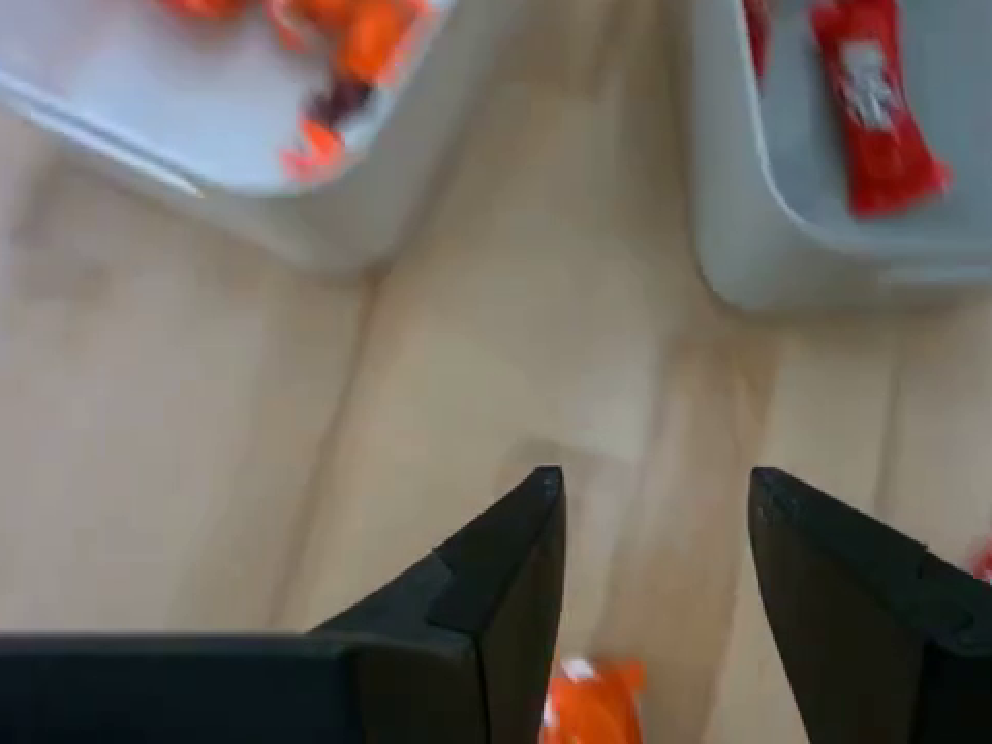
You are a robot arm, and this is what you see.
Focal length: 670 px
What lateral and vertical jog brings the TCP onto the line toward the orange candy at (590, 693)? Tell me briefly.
Roughly 0.013 metres to the left and 0.101 metres down.

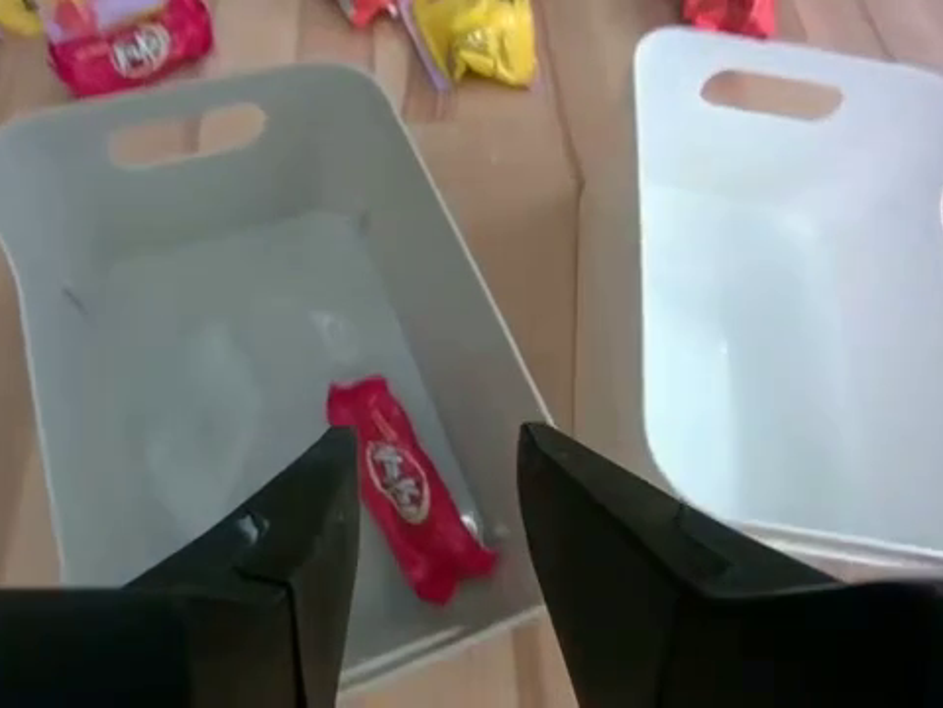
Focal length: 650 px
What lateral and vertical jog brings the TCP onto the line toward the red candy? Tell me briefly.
Roughly 0.007 metres to the left and 0.075 metres down.

